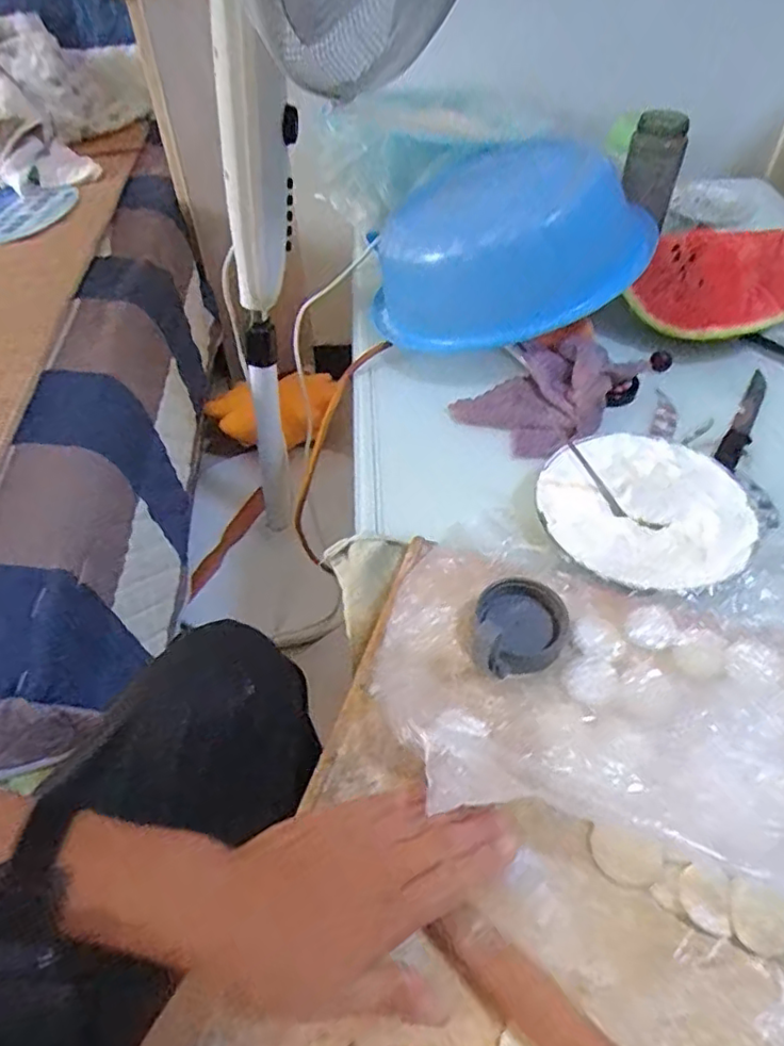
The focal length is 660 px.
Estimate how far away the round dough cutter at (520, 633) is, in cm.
49.5
